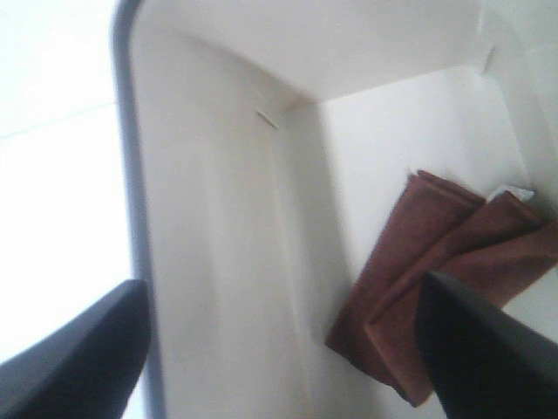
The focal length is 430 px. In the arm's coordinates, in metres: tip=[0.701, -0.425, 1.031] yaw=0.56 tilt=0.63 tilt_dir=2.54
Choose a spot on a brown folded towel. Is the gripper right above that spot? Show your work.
Brown folded towel: at (397, 324)
Where the gripper would land: (358, 293)
Error right in the picture: about 0.031 m
Error up in the picture: about -0.024 m
Picture right, in the arm's axes = (cos(yaw), sin(yaw)) = (cos(0.56), sin(0.56)) = (0.847, 0.531)
Picture up, in the arm's axes = (-sin(yaw), cos(yaw)) = (-0.531, 0.847)
Move = error right * picture right + error up * picture up = 0.031 * (0.847, 0.531) + (-0.024) * (-0.531, 0.847) = (0.039, -0.004) m
Target = tip + move = (0.701, -0.425) + (0.039, -0.004) = (0.740, -0.429) m
Length of the move = sqrt(0.039^2 + (-0.004)^2) = 0.039 m
Lined up (within 0.02 m)? 0.039 >= 0.02, so no
